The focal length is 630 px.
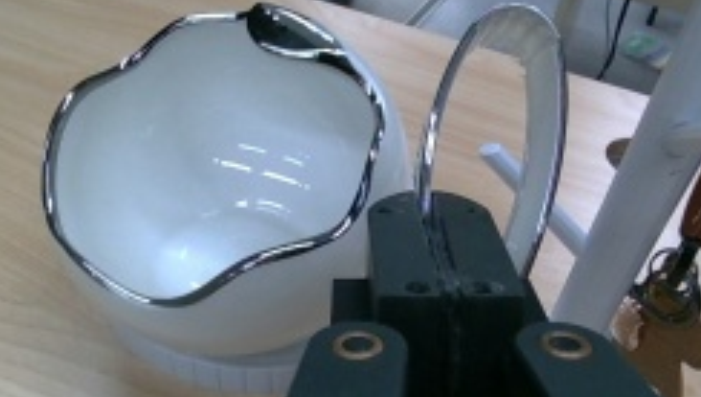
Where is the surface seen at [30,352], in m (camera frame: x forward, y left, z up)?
(0.256, 0.130, -0.063)

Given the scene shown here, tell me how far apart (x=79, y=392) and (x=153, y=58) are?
0.444 ft

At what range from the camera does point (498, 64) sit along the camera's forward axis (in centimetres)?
46.1

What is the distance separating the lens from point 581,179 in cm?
36.6

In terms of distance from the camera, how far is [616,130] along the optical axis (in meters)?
0.409

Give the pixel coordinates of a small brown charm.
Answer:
[665,349]

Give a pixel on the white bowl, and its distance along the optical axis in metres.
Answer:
(208, 171), 0.279 metres

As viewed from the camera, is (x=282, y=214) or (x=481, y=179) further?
(x=481, y=179)

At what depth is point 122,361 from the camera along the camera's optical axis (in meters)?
0.256

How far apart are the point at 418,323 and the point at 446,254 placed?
14 millimetres

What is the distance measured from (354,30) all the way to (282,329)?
329 millimetres

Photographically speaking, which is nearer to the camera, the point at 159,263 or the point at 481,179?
the point at 159,263

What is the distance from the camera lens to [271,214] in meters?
0.275

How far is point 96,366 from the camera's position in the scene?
0.254 metres

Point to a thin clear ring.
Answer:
(498,128)

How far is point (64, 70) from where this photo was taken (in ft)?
1.356

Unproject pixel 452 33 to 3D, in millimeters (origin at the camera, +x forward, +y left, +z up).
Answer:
(1870, -306, 493)

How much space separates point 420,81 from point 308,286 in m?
0.269

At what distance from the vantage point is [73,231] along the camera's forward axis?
22.6 centimetres
